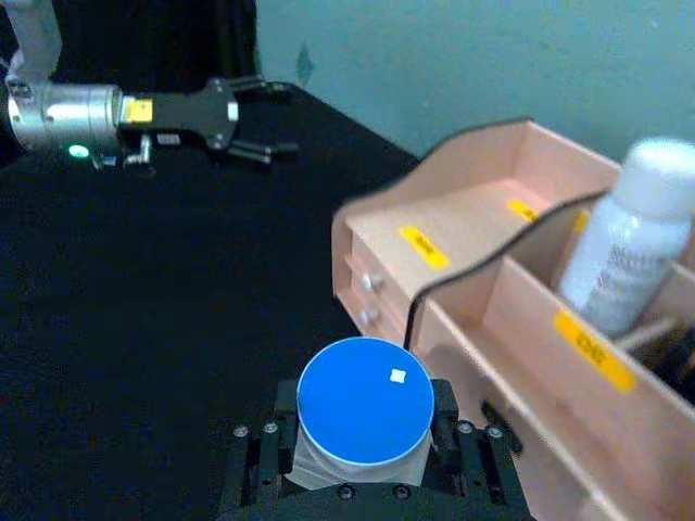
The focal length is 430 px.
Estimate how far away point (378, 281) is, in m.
0.316
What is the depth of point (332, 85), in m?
0.743
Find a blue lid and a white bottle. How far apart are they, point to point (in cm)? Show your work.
Blue lid: pixel (365, 395), depth ≈ 14.7 cm
White bottle: pixel (635, 233), depth ≈ 20.1 cm
Gap across the image ≈ 14.4 cm
Depth gap = 20.1 - 14.7 = 5.4 cm
Straight-line distance = sqrt(gap across the image^2 + depth gap^2) = sqrt(14.4^2 + 5.4^2) = 15.4 cm
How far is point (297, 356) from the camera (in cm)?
33.7
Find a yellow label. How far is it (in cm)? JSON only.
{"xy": [578, 337], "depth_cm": 23.1}
